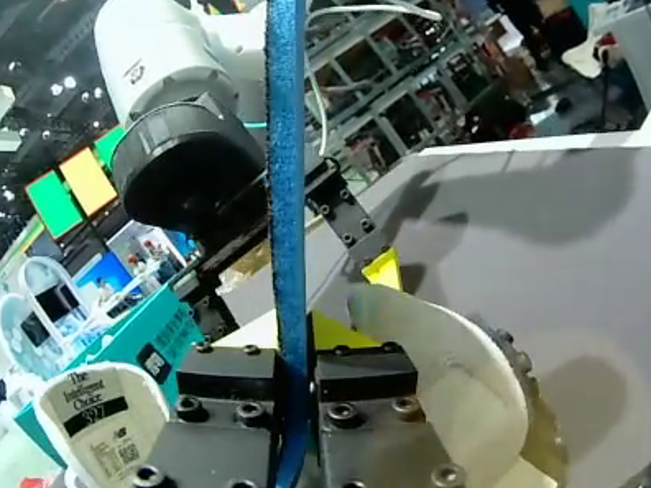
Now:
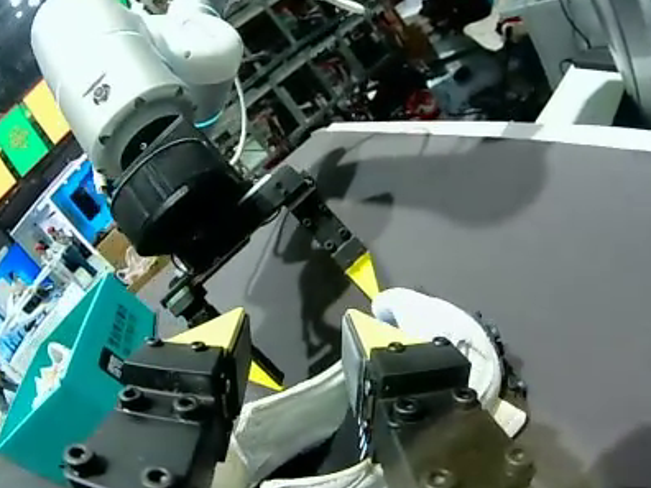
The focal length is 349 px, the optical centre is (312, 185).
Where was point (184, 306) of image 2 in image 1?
[187, 291]
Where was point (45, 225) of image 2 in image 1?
[142, 239]
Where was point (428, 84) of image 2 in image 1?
[531, 118]
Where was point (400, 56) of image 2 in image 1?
[501, 87]
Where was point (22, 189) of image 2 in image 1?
[121, 202]
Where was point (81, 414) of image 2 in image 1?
hidden
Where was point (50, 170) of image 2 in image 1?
hidden
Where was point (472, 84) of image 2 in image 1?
[573, 116]
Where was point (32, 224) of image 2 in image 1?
[130, 236]
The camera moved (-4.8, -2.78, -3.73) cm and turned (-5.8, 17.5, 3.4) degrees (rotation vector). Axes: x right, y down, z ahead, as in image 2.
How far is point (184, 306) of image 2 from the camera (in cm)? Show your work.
Match in image 1: (187, 291)
Lens distortion: too large to triangulate
Depth ~ 21.6 cm
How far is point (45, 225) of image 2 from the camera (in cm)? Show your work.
Match in image 1: (142, 239)
Lens distortion: too large to triangulate
Depth ~ 447.0 cm
